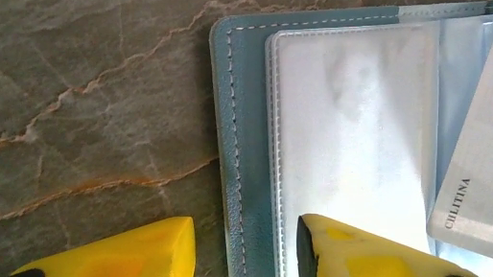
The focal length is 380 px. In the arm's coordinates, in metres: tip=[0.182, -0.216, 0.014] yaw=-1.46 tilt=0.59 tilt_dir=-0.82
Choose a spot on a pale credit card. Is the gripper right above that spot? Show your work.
Pale credit card: at (492, 205)
Going straight down, the gripper lands at: (239, 233)
Error right in the image ≈ 0.073 m
Error up in the image ≈ -0.001 m
Image right, in the arm's axes = (cos(yaw), sin(yaw)) = (cos(-1.46), sin(-1.46)) = (0.111, -0.994)
Image up, in the arm's axes = (-sin(yaw), cos(yaw)) = (0.994, 0.111)
Move = error right × image right + error up × image up = 0.073 × (0.111, -0.994) + (-0.001) × (0.994, 0.111) = (0.007, -0.073) m
Goal = tip + move = (0.182, -0.216) + (0.007, -0.073) = (0.189, -0.289) m
Distance to move = √(0.007² + (-0.073)²) = 0.073 m
Lined up (within 0.02 m)? 0.073 ≥ 0.02, so no
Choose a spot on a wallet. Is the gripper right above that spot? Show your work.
Wallet: at (238, 37)
Going straight down, the gripper lands at: (239, 233)
Error right in the image ≈ -0.001 m
Error up in the image ≈ 0.048 m
Image right, in the arm's axes = (cos(yaw), sin(yaw)) = (cos(-1.46), sin(-1.46)) = (0.111, -0.994)
Image up, in the arm's axes = (-sin(yaw), cos(yaw)) = (0.994, 0.111)
Move = error right × image right + error up × image up = -0.001 × (0.111, -0.994) + 0.048 × (0.994, 0.111) = (0.048, 0.006) m
Goal = tip + move = (0.182, -0.216) + (0.048, 0.006) = (0.230, -0.210) m
Distance to move = √(0.048² + 0.006²) = 0.048 m
Lined up (within 0.02 m)? 0.048 ≥ 0.02, so no
